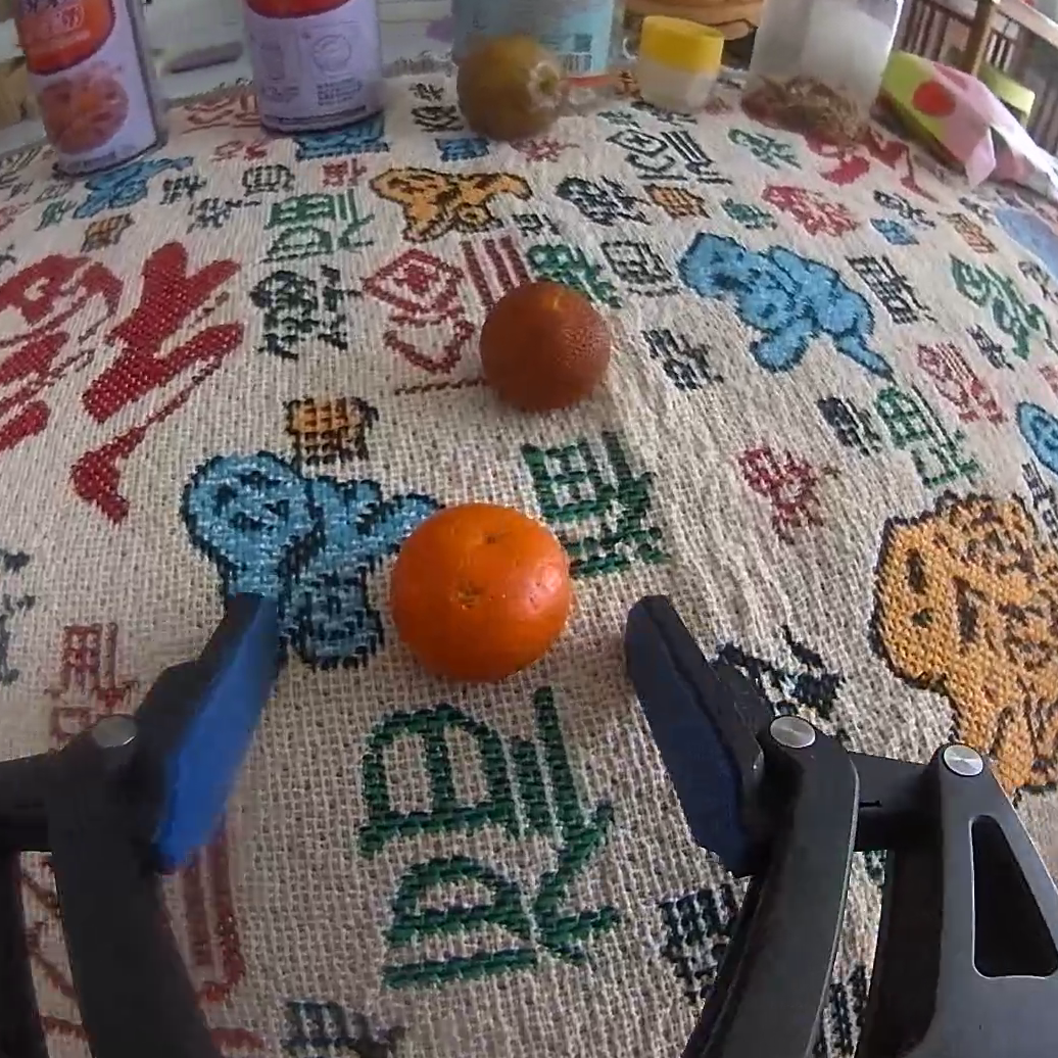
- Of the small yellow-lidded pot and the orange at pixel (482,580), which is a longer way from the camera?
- The small yellow-lidded pot, it's more distant.
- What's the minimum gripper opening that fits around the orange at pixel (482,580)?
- 0.031 m wide.
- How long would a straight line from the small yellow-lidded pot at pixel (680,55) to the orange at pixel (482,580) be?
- Straight line: 0.303 m.
